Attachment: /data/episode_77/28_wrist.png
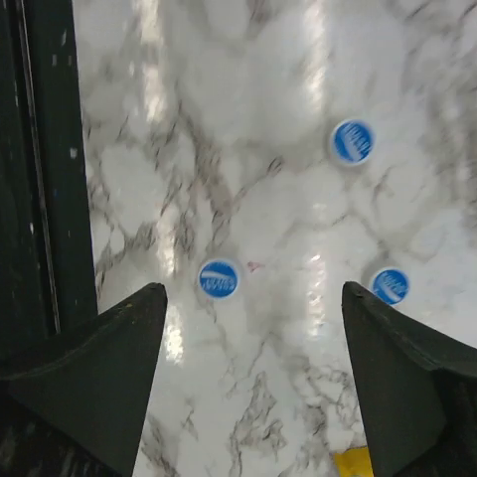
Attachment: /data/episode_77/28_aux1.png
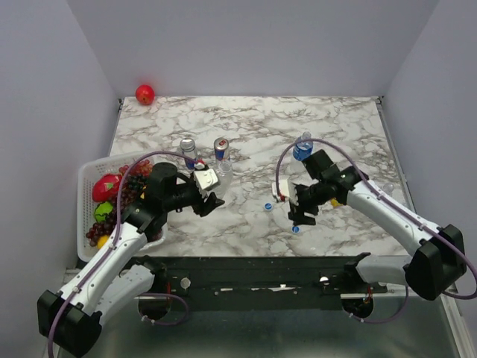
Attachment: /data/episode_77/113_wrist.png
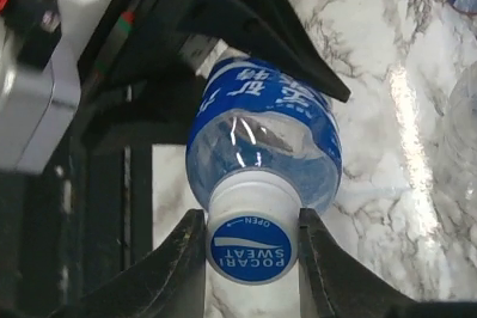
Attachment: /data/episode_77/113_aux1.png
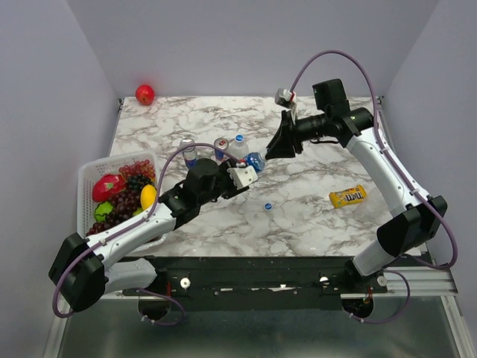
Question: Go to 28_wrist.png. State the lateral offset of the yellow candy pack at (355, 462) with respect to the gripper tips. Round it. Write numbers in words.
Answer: right by seven centimetres

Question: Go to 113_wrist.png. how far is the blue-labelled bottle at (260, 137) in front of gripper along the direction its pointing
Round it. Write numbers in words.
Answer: three centimetres

